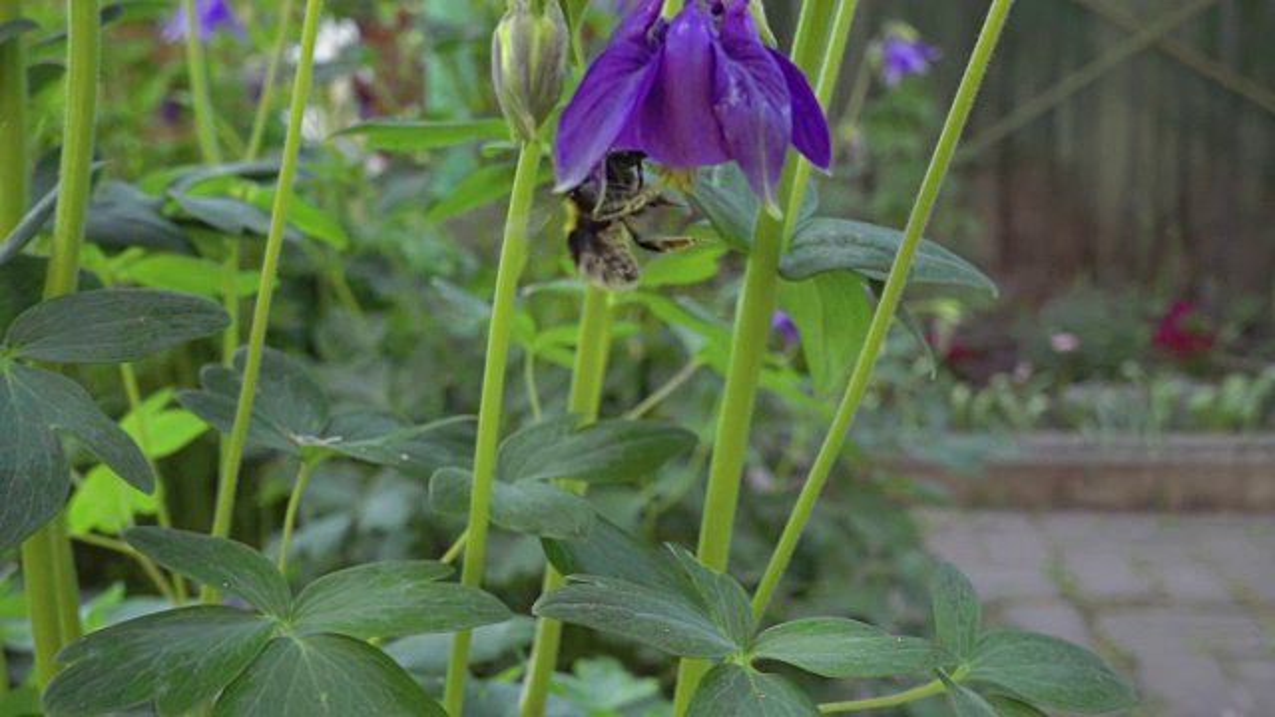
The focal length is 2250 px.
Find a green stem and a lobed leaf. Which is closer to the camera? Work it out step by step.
Green stem: pixel (293, 508), depth ≈ 37.0 cm
Lobed leaf: pixel (216, 566), depth ≈ 32.0 cm
Depths: 32.0 < 37.0
Closer to the camera: lobed leaf
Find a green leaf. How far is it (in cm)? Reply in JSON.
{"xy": [393, 602], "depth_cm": 31.2}
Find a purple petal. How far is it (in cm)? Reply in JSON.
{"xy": [602, 108], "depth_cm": 30.0}
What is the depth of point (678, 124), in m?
0.302
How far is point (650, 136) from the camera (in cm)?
30.3
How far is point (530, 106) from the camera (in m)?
0.308
